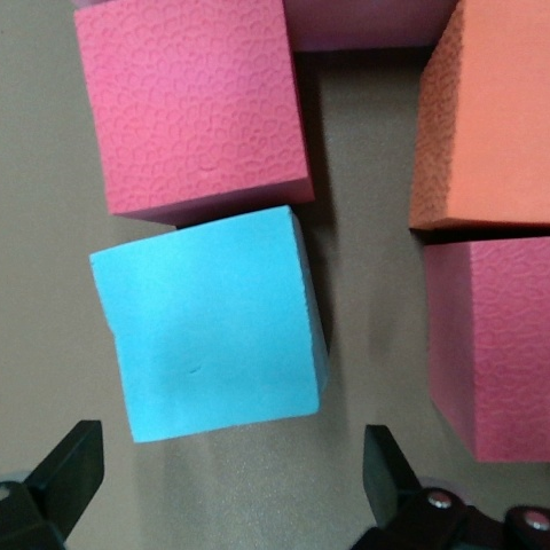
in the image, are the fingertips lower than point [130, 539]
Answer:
No
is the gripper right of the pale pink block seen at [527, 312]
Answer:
No
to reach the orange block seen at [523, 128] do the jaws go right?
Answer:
Yes
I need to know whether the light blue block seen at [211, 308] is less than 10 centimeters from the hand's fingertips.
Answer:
Yes
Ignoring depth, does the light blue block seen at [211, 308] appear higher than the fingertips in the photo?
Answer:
Yes
